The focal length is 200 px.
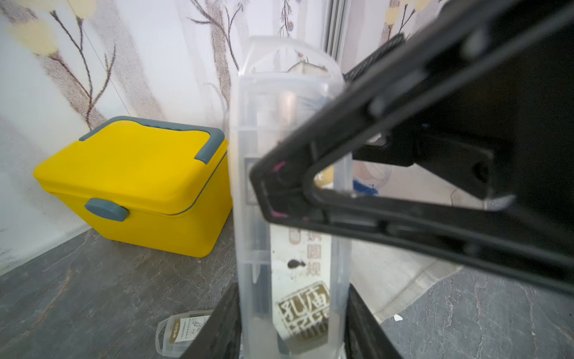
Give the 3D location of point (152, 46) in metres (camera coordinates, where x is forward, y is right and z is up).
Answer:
(0.352, -0.246, 0.215)

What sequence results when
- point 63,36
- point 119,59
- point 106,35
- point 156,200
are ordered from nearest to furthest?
point 156,200, point 63,36, point 106,35, point 119,59

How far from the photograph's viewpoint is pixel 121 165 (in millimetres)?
258

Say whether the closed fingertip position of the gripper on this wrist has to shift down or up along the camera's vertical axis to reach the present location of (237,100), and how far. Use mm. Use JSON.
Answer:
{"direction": "up", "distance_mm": 77}

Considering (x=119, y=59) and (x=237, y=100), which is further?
(x=119, y=59)

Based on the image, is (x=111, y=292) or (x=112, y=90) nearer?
(x=111, y=292)

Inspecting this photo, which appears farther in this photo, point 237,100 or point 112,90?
point 112,90

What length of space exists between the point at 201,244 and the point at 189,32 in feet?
1.21

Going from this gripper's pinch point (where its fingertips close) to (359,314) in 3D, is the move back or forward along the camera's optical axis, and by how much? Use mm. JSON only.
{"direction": "back", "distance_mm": 24}

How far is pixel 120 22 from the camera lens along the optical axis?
0.31 metres

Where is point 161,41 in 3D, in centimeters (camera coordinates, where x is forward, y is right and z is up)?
(35.9, -23.4, 22.7)

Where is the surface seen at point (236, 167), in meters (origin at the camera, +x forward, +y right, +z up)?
(0.079, -0.022, 0.003)

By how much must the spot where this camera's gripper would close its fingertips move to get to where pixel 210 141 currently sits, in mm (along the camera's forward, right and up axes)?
(208, -123, 102)

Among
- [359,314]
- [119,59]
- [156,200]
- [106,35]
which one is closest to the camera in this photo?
[359,314]

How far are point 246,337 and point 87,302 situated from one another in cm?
35.8

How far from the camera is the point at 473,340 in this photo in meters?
0.28

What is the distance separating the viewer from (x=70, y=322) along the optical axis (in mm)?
270

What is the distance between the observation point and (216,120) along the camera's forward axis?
50.1 centimetres

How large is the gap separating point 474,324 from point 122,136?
22.67 inches

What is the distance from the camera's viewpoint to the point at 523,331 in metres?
0.29

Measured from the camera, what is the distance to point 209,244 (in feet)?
1.08

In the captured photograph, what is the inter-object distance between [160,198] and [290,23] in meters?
0.53

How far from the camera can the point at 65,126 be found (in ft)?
1.04

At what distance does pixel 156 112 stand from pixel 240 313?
0.44 meters

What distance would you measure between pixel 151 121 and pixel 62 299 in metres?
0.27

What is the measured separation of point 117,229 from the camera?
30.6cm

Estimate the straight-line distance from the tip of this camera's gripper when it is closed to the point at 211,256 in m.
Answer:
0.29
